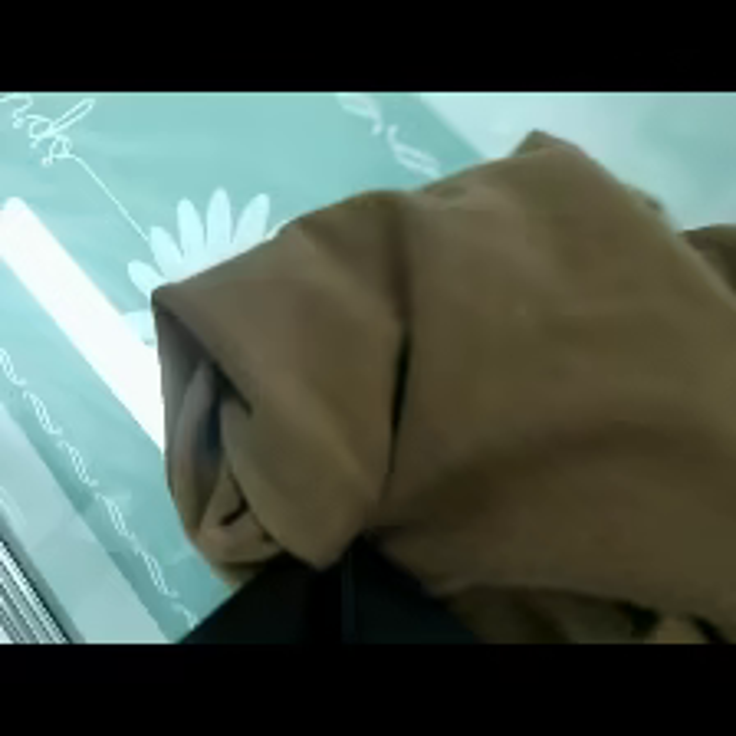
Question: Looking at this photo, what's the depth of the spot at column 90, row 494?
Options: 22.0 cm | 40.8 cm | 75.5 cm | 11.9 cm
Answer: 40.8 cm

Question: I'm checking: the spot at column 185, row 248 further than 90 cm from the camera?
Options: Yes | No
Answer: No

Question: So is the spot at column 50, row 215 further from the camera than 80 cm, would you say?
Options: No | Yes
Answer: No

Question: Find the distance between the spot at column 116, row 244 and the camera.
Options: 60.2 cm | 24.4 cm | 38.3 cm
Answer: 38.3 cm

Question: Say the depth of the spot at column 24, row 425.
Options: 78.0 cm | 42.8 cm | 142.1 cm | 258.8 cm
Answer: 42.8 cm

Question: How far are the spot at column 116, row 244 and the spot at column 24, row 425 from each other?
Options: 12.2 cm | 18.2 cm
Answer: 12.2 cm

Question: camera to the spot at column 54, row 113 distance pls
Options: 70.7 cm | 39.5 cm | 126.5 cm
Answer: 39.5 cm

